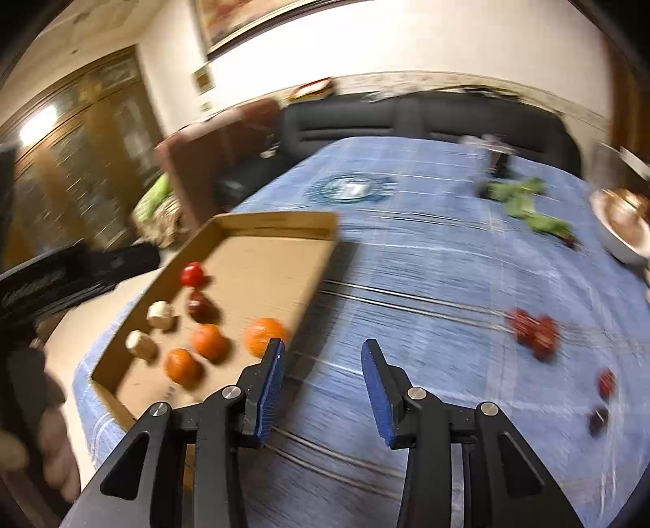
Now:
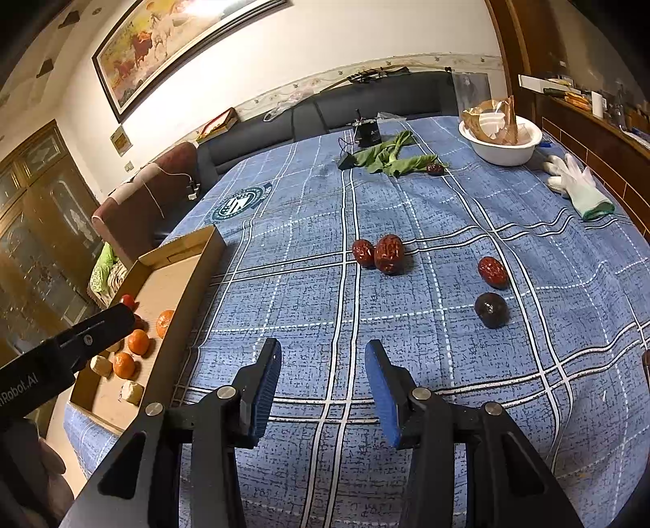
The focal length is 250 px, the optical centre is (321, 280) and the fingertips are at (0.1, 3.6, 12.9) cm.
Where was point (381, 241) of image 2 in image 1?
[541, 318]
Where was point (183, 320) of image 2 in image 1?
[288, 335]
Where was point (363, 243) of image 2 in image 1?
[525, 314]
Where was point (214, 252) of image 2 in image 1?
[331, 248]
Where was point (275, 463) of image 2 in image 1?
out of view
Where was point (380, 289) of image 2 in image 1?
[531, 375]
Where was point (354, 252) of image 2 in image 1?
[512, 320]
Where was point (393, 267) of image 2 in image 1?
[546, 352]
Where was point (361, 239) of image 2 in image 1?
[519, 305]
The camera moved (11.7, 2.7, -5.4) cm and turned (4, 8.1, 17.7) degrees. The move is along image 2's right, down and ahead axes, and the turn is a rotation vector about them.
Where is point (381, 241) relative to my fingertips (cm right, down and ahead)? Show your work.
Match in image 1: (541, 318)
Lens distortion: too large to triangulate
Estimated depth ≈ 22.6 cm
Right of the camera ≈ 5.6 cm
Down from the camera ≈ -3.6 cm
From the fingertips = (right, down, depth) - fingertips = (5.6, -3.6, 22.6) - (0.1, 3.6, 12.9) = (5.5, -7.2, 9.7) cm
Between the fingers? no
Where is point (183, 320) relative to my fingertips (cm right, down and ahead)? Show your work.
Match in image 1: (288, 335)
Lens distortion: too large to triangulate
Estimated depth ≈ 24.0 cm
Right of the camera ≈ -14.9 cm
Down from the camera ≈ 4.3 cm
From the fingertips = (right, down, depth) - fingertips = (-14.9, 4.3, 24.0) - (0.1, 3.6, 12.9) = (-15.0, 0.7, 11.1) cm
Between the fingers? no
